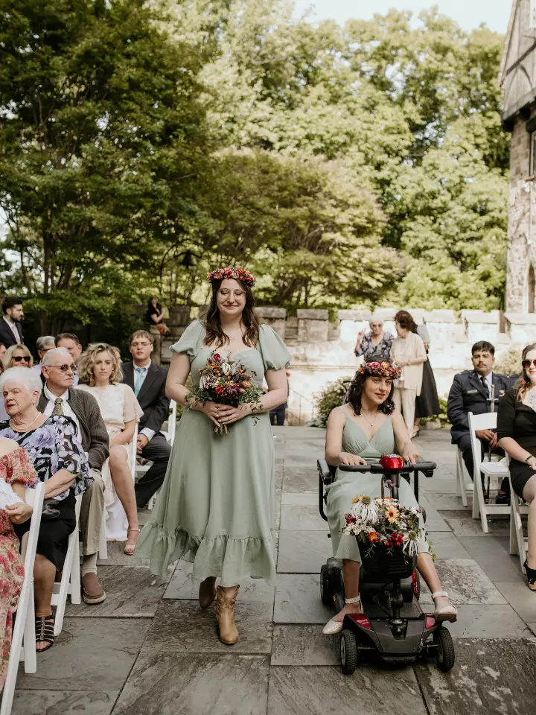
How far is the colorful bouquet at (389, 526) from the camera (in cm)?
319.9
